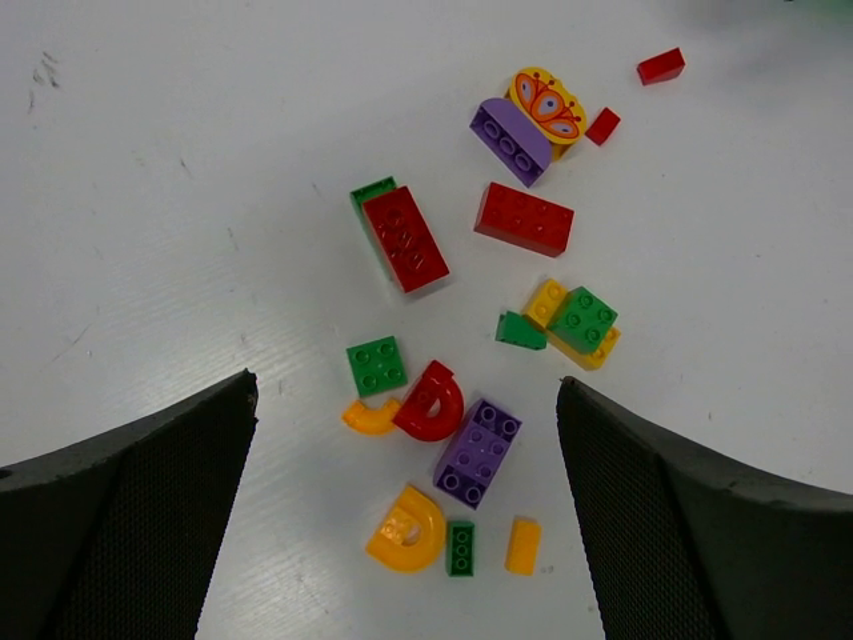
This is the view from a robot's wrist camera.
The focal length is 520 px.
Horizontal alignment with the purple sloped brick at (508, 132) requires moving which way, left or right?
right

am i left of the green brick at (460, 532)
yes

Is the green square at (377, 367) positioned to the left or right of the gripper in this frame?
left

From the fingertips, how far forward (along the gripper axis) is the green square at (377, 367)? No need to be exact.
11 cm

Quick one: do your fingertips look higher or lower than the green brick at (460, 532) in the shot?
higher

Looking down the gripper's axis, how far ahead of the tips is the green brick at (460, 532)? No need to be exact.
3 cm

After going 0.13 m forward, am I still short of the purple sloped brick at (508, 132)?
yes

